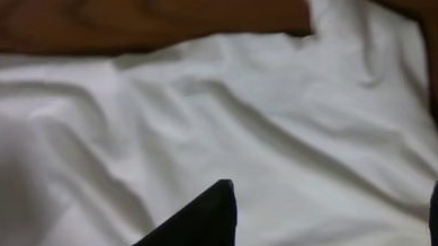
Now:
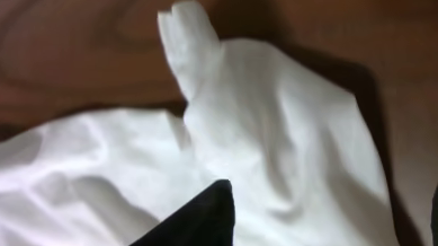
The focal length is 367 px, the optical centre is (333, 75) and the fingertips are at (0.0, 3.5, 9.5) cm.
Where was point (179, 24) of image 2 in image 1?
out of view
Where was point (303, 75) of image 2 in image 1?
[385, 10]
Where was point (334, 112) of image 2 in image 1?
[404, 28]
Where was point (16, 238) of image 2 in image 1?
[143, 122]
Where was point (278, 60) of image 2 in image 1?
[368, 2]
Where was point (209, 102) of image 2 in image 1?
[337, 8]
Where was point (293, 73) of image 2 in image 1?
[378, 9]
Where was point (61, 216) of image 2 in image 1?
[186, 105]
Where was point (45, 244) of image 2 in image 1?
[164, 129]
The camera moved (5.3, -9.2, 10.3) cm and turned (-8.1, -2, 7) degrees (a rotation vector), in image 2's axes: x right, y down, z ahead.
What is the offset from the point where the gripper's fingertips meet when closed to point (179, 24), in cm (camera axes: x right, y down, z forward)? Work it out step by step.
Match in image 1: out of view, so can't triangulate
Estimated depth ≈ 15.4 cm
Right of the camera = (x − centre x) × depth ÷ focal length = (179 − 333) × 15.4 ÷ 367 = -6.5 cm
Down from the camera = (y − centre y) × depth ÷ focal length = (24 − 75) × 15.4 ÷ 367 = -2.1 cm
Offset = (right, down, depth) − fingertips = (-6.5, -2.1, 15.4) − (0.0, 3.5, 9.5) = (-6.5, -5.6, 5.9) cm
Between the fingers? no
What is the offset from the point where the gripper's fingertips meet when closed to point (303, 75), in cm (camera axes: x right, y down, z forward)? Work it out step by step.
Match in image 1: (385, 10)
Lens distortion: small
Corrected for the turn = (385, 10) rotated by (8.1, 2, -7) degrees = (388, -53)
Disparity in y = -53 − 75 = -128 px
Pixels from centre = -53 − 75 = -128 px
Depth = (focal length × move down − pixels from centre × move ahead) ÷ disparity = (367 × (-9.2) − (-128) × 10.3) ÷ (-128) = (-3376.4 − (-1318.4)) ÷ (-128) = -2058 ÷ (-128) = 16.1 cm
Right of the camera = (x − centre x) × depth ÷ focal length = (303 − 333) × 16.1 ÷ 367 = -1.3 cm
Down from the camera = (y − centre y) × depth ÷ focal length = (75 − 75) × 16.1 ÷ 367 = 0.0 cm
Offset = (right, down, depth) − fingertips = (-1.3, 0.0, 16.1) − (0.0, 3.5, 9.5) = (-1.3, -3.5, 6.6) cm
Between the fingers? no
